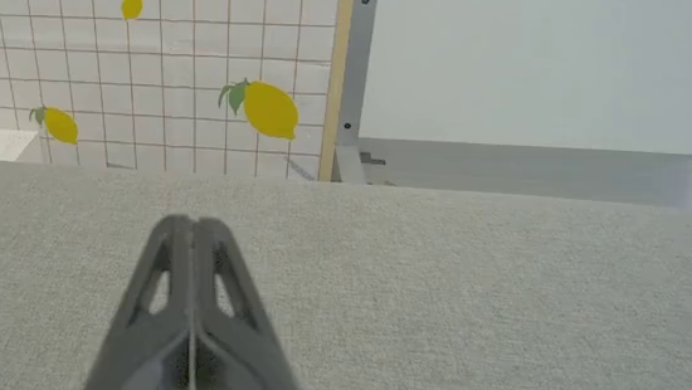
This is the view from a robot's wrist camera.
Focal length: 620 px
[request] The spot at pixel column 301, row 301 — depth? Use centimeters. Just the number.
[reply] 31.8
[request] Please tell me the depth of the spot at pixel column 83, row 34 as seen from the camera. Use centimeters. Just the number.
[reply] 84.0
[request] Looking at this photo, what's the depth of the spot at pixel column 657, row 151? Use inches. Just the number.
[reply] 46.4
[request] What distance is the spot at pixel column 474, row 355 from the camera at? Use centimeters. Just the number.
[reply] 30.4
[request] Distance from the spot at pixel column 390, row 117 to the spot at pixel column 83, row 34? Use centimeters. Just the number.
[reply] 53.3
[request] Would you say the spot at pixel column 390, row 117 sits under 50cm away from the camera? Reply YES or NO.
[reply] NO.
